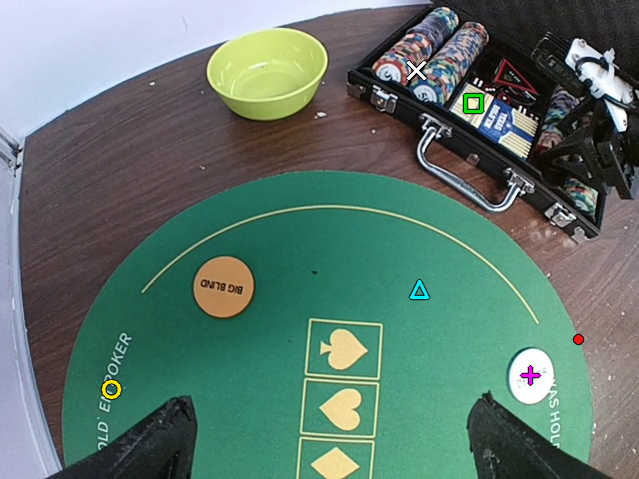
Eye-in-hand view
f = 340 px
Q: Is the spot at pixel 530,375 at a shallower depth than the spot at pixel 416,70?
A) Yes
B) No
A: A
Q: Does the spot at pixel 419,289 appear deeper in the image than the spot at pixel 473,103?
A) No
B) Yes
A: A
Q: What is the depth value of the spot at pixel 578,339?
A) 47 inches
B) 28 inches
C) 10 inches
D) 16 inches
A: C
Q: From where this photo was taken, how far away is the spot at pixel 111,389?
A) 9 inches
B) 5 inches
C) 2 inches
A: A
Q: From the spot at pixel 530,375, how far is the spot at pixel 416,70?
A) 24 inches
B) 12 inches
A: B
